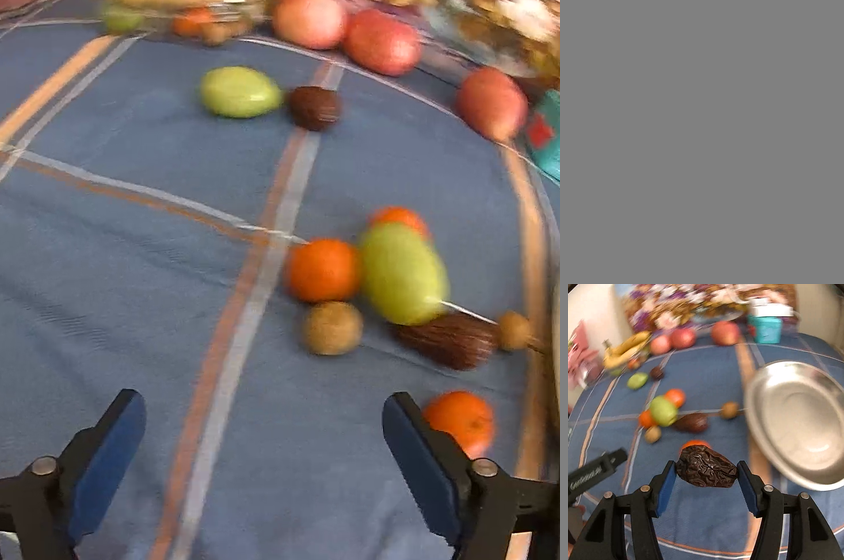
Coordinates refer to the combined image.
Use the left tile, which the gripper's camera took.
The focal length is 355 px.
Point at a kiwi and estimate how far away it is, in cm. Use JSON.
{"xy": [332, 326], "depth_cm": 16.1}
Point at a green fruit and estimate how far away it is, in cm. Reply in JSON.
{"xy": [403, 273], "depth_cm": 15.0}
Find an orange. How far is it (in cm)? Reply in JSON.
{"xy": [462, 420], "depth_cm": 14.0}
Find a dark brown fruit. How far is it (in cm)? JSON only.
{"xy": [451, 344], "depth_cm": 16.4}
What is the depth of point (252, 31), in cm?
28.9
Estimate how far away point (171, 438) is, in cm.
14.6
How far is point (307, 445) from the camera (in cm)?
15.4
